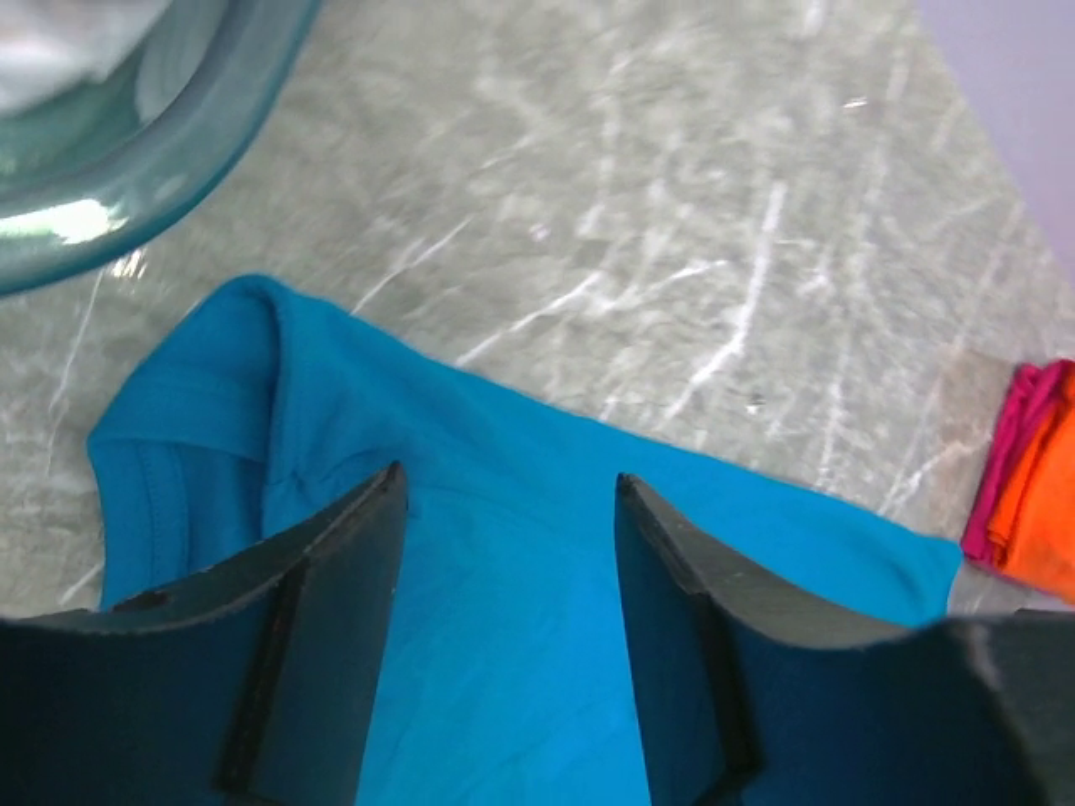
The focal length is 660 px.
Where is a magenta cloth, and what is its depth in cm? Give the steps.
Pixel: (1035, 385)
Opposite edges: (967, 555), (1043, 368)
Span in pixels = √((1043 − 967)² + (555 − 368)²) = 202 px
Real span ≈ 18.6 cm
Distance from the camera = focal length × real span / span in pixels = 660 × 18.6 / 202 = 60.8 cm
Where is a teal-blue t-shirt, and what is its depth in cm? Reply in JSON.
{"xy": [274, 398], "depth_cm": 21.5}
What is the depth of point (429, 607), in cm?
26.6
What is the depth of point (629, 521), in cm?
13.0
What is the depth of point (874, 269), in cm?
44.0
